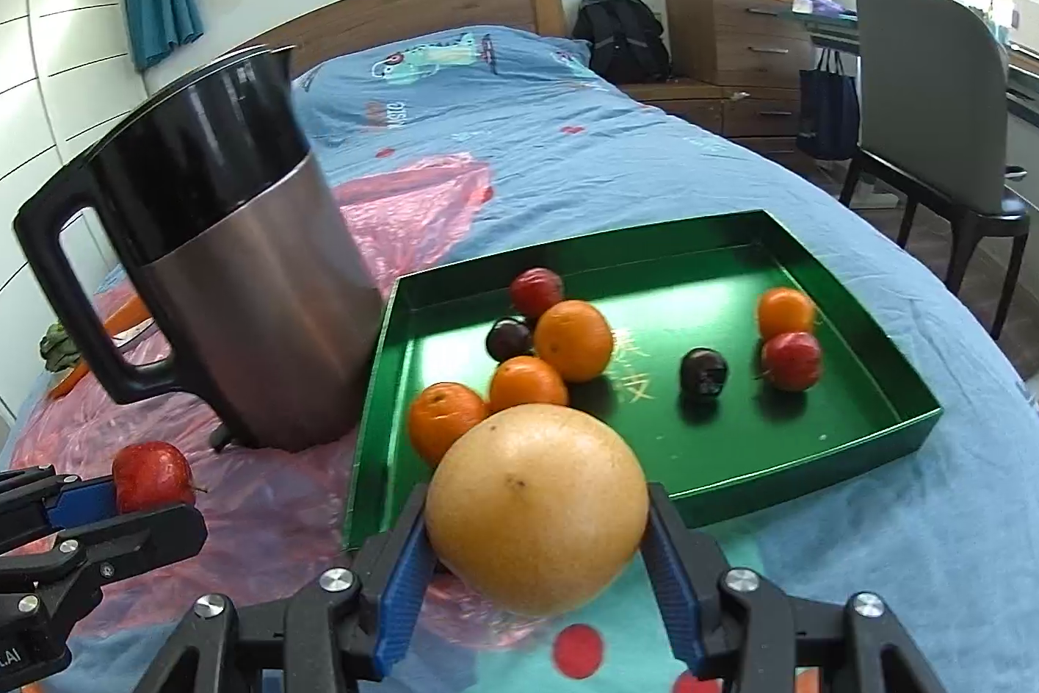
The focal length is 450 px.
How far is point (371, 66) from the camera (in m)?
1.047
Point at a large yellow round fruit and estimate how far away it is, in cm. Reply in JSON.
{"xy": [537, 506], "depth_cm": 8.6}
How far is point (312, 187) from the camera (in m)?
0.217
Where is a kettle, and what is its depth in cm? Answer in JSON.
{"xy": [211, 198], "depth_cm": 16.4}
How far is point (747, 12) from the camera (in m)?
1.094
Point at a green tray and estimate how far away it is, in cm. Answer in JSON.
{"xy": [675, 287], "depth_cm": 30.9}
